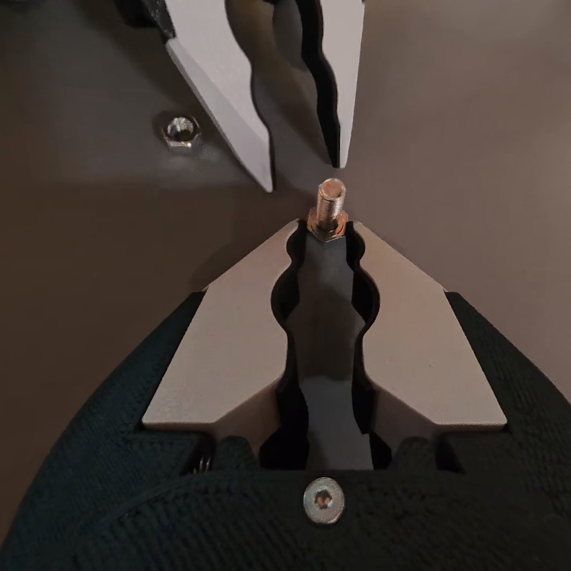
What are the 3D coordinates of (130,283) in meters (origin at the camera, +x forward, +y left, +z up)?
(0.154, 0.062, 0.003)

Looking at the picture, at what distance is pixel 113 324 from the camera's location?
5.90 inches

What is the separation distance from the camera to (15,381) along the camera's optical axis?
0.475ft

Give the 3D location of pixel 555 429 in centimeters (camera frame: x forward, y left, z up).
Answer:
(6.0, -4.8, -2.5)

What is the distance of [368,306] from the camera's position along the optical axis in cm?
10.3

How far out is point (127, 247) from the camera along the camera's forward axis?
6.20 inches

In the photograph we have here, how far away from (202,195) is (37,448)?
111 millimetres

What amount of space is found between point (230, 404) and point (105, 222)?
12.1 cm

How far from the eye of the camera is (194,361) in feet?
0.264

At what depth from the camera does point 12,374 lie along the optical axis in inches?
5.72

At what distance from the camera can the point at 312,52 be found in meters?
0.131

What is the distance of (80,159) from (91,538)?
159 mm

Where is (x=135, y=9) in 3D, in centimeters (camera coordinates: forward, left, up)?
(12.6, 5.3, 10.0)

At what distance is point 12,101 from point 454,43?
0.236 metres

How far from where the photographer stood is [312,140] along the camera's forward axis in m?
0.172

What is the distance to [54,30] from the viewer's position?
7.22 inches

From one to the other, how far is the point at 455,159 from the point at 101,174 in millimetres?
172
